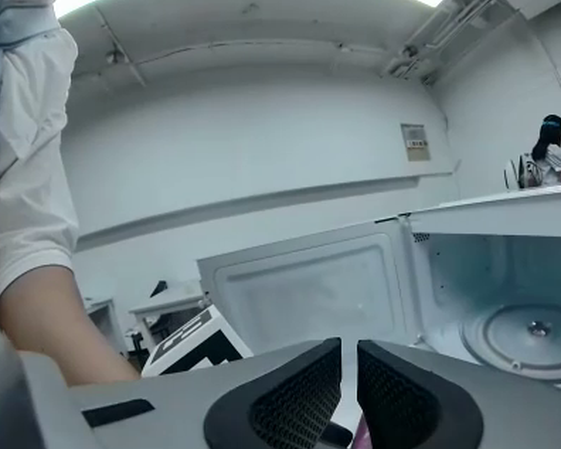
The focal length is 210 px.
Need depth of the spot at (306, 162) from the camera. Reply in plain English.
The spot at (306, 162) has a depth from the camera of 2.31 m.
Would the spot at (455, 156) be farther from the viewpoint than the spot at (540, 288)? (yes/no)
yes
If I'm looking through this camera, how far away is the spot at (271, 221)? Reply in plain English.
Relative to the camera, the spot at (271, 221) sits at a depth of 2.35 m.
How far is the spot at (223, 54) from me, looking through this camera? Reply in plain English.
The camera is separated from the spot at (223, 54) by 2.10 m.
